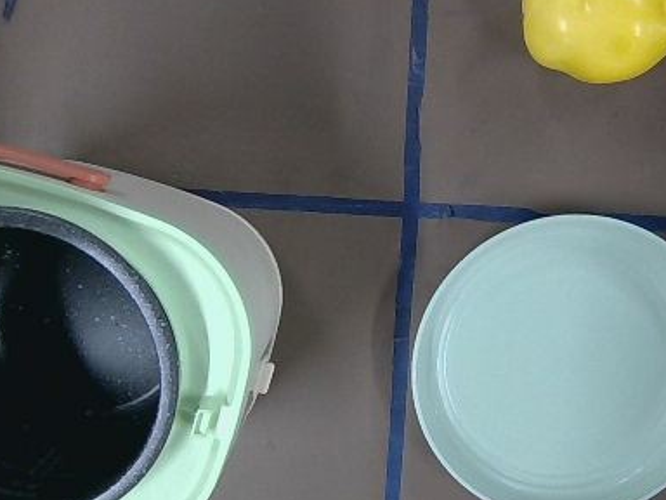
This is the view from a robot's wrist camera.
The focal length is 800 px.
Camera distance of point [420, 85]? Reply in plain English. Point [420, 85] sits 50.2 centimetres from the camera.
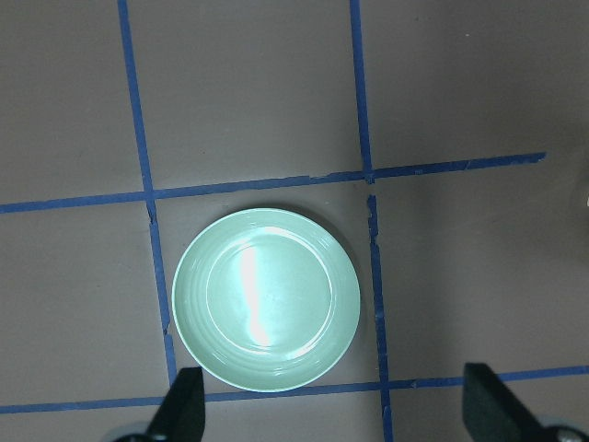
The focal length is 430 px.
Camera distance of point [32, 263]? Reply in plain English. Point [32, 263] sits 49.0 centimetres from the camera.
